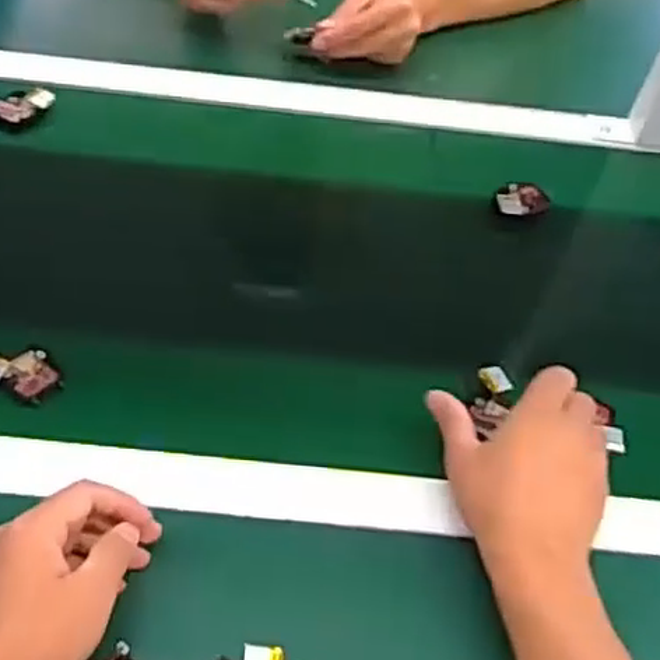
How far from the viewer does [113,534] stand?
485mm

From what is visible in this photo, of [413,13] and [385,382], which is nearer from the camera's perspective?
[385,382]

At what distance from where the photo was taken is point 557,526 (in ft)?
1.660

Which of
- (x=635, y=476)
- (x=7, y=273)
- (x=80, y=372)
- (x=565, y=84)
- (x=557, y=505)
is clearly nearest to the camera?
(x=557, y=505)

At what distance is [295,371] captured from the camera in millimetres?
643

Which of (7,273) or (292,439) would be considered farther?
(7,273)

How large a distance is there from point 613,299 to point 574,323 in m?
0.047

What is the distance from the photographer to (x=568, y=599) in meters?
0.492

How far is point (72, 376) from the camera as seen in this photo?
599 millimetres

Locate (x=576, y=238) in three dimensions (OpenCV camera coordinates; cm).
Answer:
(25.3, -9.4, 98.0)

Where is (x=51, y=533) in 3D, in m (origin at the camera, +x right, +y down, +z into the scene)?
(-0.142, 0.104, 0.451)

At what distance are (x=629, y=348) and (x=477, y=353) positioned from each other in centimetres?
19.7

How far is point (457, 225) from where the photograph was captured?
87.8 centimetres

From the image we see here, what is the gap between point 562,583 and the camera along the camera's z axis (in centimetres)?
49.6

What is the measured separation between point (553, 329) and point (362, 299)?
26.7 centimetres

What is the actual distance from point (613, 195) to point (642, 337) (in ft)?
0.510

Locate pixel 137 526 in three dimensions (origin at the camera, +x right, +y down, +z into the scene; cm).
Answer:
(-10.7, 10.9, 49.8)

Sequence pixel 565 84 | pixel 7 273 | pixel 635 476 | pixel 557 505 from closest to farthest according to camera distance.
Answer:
pixel 557 505 < pixel 7 273 < pixel 635 476 < pixel 565 84

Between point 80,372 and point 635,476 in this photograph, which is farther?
point 635,476

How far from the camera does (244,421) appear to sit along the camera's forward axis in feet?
2.071

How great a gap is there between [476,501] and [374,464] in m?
0.111

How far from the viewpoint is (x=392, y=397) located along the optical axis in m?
0.642

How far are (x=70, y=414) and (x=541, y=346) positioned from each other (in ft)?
1.958
